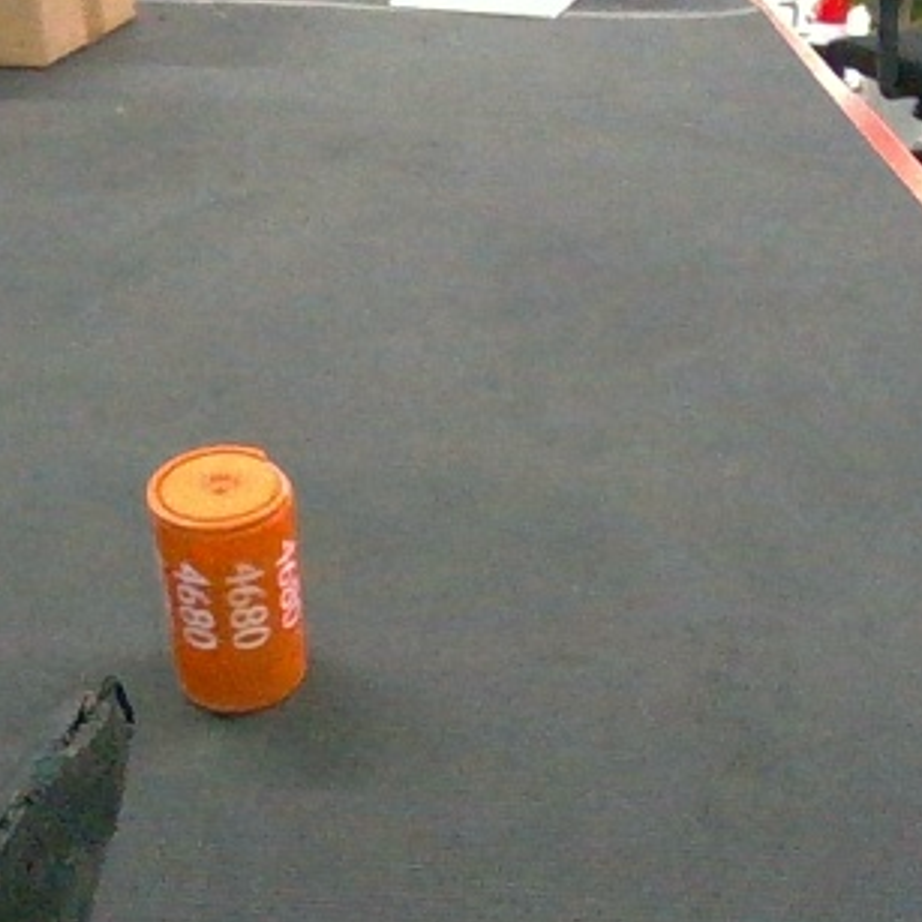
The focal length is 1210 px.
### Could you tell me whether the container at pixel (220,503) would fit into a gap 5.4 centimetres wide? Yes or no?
yes

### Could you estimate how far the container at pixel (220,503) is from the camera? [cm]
37.6 centimetres

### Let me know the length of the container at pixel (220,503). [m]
0.090 metres

